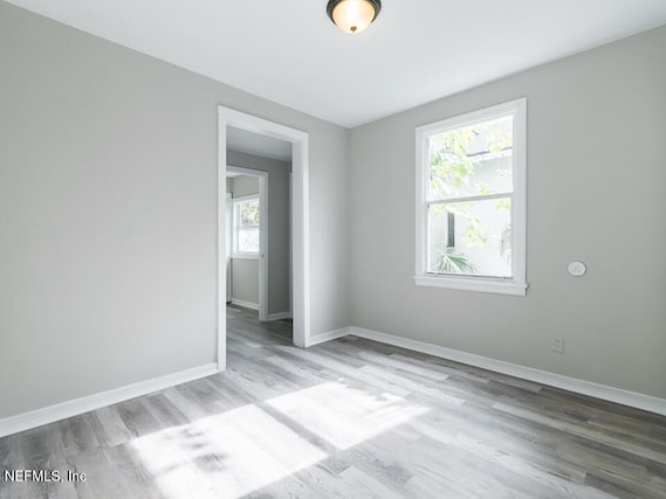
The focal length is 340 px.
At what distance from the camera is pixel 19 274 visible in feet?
7.28

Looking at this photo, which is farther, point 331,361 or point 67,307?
point 331,361

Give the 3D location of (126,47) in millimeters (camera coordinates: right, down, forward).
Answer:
(-1623, -1594, 2689)

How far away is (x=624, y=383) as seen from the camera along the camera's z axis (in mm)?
2617

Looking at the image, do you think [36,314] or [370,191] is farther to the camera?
[370,191]

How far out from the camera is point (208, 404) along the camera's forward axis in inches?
102

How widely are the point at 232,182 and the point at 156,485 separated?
6.21 metres

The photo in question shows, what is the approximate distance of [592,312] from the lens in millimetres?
2759

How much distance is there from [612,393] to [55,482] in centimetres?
369

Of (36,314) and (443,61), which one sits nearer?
(36,314)

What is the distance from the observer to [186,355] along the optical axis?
302 cm

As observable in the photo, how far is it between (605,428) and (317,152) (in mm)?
3658

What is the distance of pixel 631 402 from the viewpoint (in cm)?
257

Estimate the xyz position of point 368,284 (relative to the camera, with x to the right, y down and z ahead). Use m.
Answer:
(0.45, 0.46, 4.45)

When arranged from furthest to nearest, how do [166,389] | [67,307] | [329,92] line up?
[329,92], [166,389], [67,307]

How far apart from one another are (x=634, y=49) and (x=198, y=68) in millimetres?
3455

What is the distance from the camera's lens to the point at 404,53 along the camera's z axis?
280 centimetres

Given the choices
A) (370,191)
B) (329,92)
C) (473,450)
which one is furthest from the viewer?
(370,191)

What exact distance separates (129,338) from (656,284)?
3951 mm

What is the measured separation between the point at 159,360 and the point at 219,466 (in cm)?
131

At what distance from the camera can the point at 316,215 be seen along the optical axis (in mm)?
4233

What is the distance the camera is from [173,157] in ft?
9.65

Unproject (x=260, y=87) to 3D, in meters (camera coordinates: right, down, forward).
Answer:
(-0.72, -1.60, 3.38)
